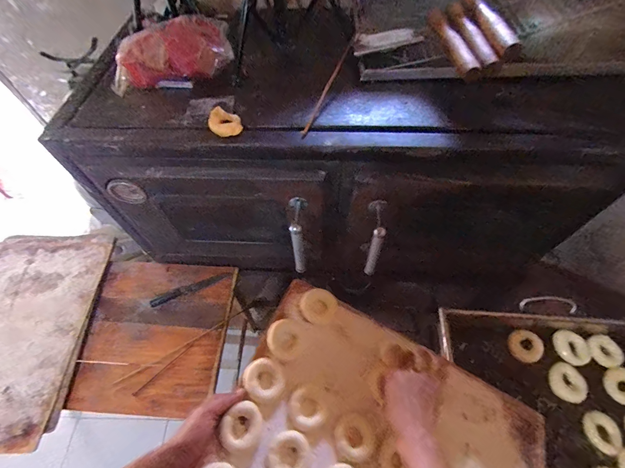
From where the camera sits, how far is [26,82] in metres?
1.032

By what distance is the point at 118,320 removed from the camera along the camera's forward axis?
93.8 cm

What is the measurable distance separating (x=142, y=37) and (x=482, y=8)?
68.9 centimetres

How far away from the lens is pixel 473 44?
0.612 meters

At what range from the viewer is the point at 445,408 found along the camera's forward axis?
61.3 centimetres

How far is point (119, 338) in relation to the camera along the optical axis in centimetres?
91.2

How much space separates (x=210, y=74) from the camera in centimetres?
70.3

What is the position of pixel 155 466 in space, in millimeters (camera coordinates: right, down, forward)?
(-219, 324, 436)

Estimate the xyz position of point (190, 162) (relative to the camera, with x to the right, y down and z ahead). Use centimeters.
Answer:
(-24.7, -14.6, 63.4)

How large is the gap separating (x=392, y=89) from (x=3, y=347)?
121.3 cm

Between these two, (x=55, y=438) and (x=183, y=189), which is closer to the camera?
(x=183, y=189)

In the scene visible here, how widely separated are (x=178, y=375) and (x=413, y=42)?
40.65 inches

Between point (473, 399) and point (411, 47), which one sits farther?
point (411, 47)

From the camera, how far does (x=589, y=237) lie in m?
0.941

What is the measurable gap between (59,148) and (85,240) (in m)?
0.520

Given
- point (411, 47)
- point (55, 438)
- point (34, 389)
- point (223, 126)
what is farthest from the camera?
point (55, 438)

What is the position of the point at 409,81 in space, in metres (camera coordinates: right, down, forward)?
(0.212, -0.334, 0.687)

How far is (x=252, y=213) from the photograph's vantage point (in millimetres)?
778

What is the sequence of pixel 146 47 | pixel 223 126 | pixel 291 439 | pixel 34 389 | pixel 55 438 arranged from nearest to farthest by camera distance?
pixel 291 439 < pixel 223 126 < pixel 146 47 < pixel 34 389 < pixel 55 438

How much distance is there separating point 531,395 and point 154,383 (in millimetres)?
933

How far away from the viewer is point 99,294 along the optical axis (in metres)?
0.958

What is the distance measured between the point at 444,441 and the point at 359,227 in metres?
0.478

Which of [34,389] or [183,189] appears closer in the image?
[183,189]
